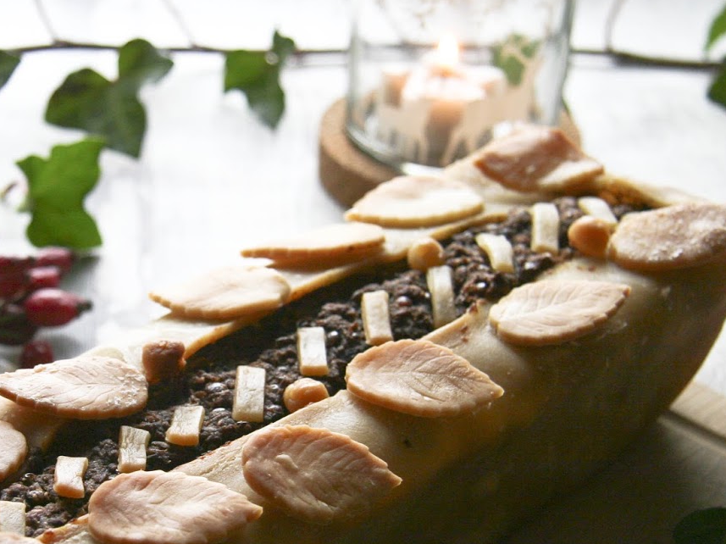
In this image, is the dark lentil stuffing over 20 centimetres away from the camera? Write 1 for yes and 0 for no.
1
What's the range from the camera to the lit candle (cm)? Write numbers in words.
Sixty-one centimetres
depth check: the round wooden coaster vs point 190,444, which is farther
The round wooden coaster
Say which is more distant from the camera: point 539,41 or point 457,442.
Point 539,41
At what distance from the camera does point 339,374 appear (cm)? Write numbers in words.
Forty-eight centimetres
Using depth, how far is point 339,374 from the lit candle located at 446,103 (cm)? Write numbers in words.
Seventeen centimetres
